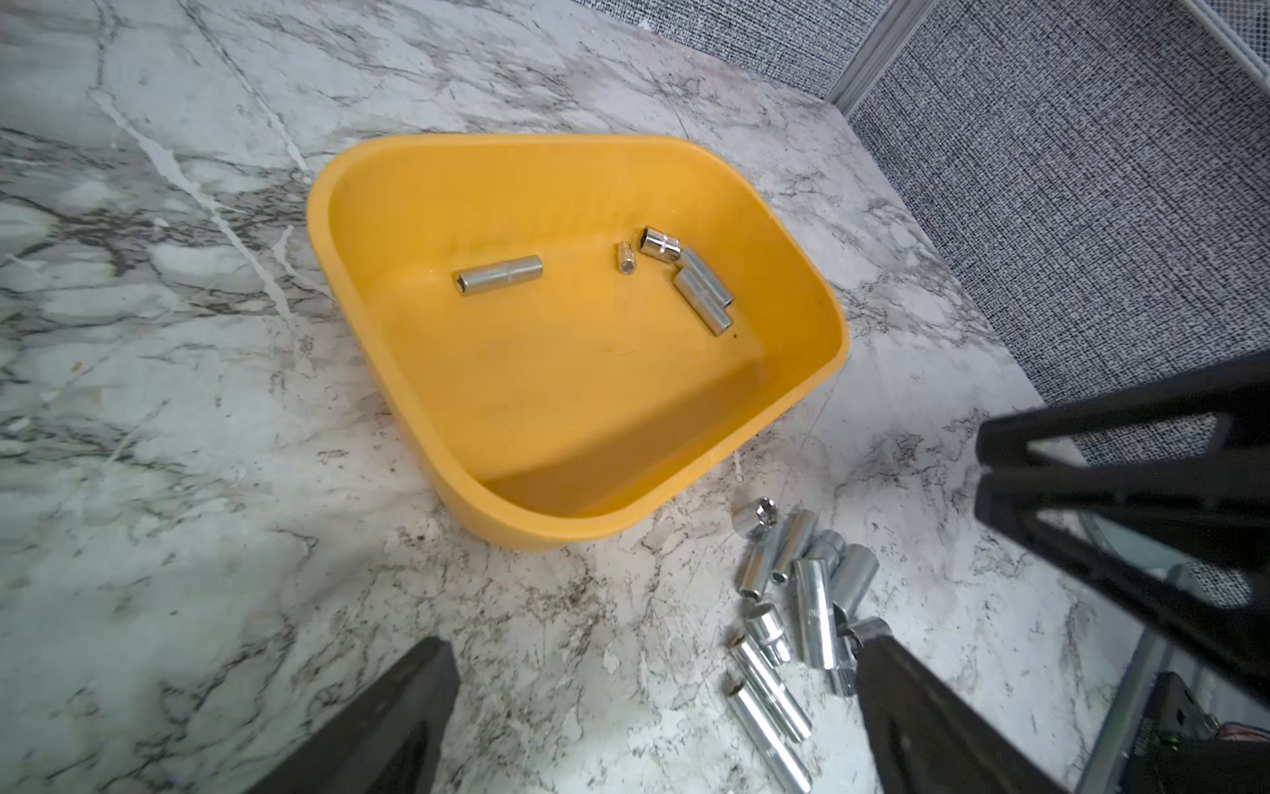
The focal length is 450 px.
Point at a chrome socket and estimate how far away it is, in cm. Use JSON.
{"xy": [491, 276], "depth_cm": 21.9}
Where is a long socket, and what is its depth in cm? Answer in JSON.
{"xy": [787, 712], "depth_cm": 19.1}
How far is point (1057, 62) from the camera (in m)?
0.50
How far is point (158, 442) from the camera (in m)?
0.14
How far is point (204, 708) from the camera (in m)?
0.12
